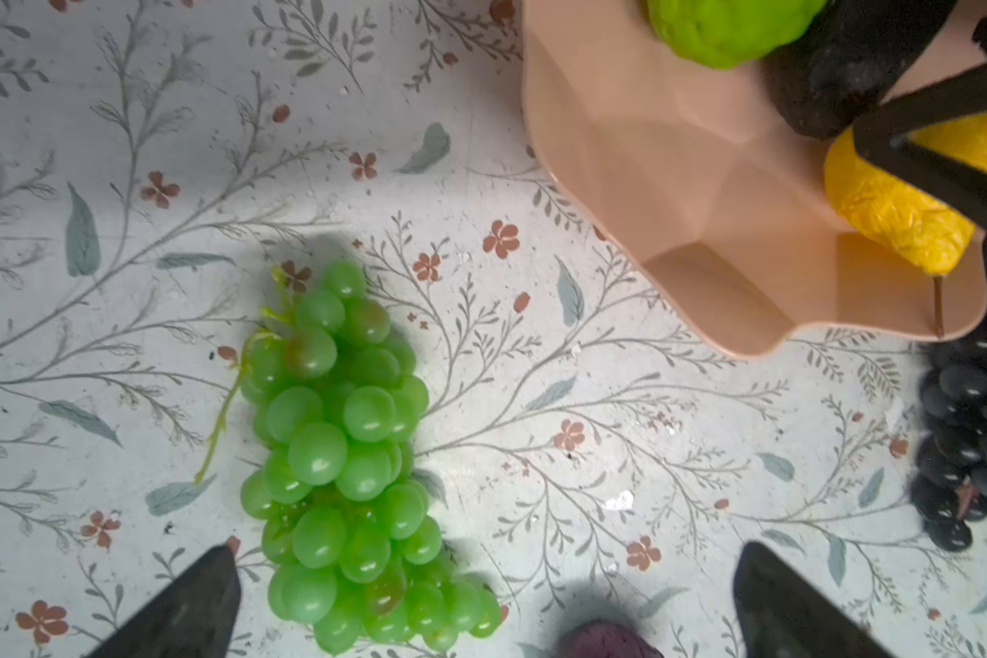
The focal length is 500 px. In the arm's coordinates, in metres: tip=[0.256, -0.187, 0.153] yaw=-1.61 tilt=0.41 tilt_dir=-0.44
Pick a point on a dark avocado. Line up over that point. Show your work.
Dark avocado: pixel (874, 10)
Where the gripper would land: (431, 373)
Gap right in the image ≈ 0.161 m
Gap up in the image ≈ 0.135 m
Image right, in the arm's axes = (cos(yaw), sin(yaw)) = (cos(-1.61), sin(-1.61)) = (-0.039, -0.999)
Image up, in the arm's axes = (-sin(yaw), cos(yaw)) = (0.999, -0.039)
Move = gap right × image right + gap up × image up = 0.161 × (-0.039, -0.999) + 0.135 × (0.999, -0.039) = (0.129, -0.166) m
Target = tip + move = (0.256, -0.187) + (0.129, -0.166) = (0.385, -0.353) m
Distance to move = √(0.129² + (-0.166)²) = 0.210 m
Lined up already (within 0.02 m)? 0.210 ≥ 0.02, so no
